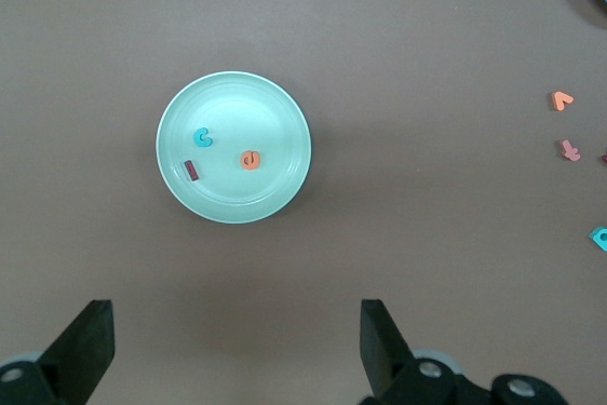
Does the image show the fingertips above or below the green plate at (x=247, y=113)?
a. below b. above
a

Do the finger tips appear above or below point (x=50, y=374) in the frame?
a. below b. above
b

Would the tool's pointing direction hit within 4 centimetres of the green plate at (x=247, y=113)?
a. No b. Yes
a

